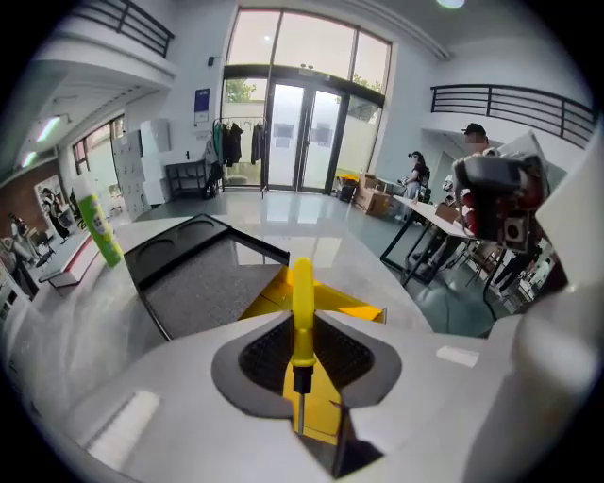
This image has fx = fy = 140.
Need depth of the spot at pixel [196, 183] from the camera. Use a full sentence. Seen from the camera, the spot at pixel [196, 183] lies at a depth of 2.54 meters.
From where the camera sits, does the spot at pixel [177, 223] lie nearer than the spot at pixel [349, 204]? yes
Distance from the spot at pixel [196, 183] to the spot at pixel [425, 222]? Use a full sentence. A string stretched from the spot at pixel [425, 222] to the spot at pixel [196, 183] would measure 5.75 meters.
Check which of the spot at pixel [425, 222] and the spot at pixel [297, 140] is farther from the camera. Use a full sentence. Of the spot at pixel [425, 222] and the spot at pixel [297, 140], the more distant from the viewpoint is the spot at pixel [425, 222].
